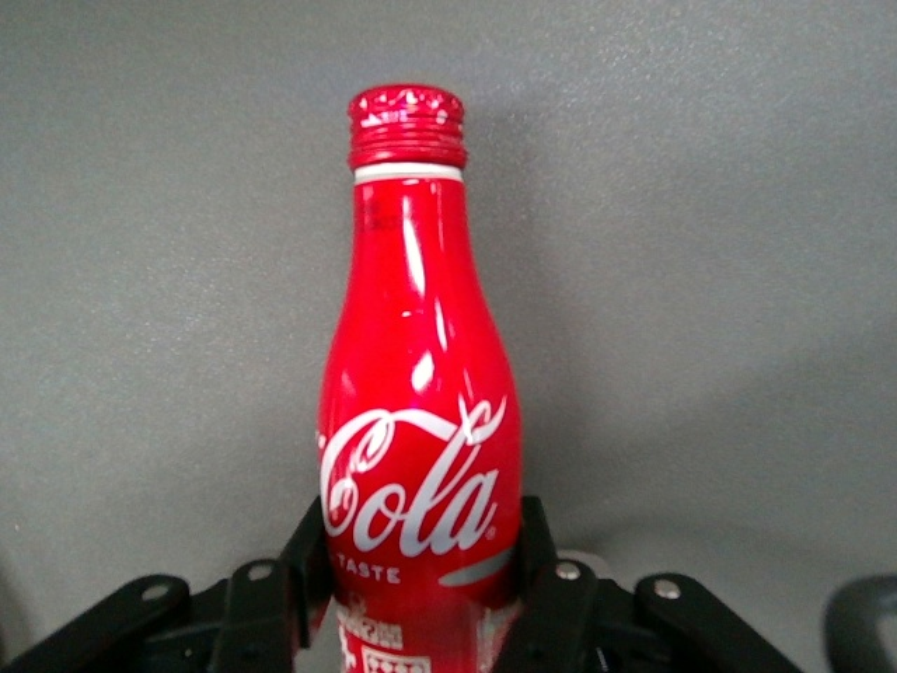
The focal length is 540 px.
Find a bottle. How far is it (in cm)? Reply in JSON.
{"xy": [418, 417], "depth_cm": 10.3}
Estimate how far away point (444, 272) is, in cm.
10.9
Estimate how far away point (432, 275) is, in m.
0.108
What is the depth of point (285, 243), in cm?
16.3
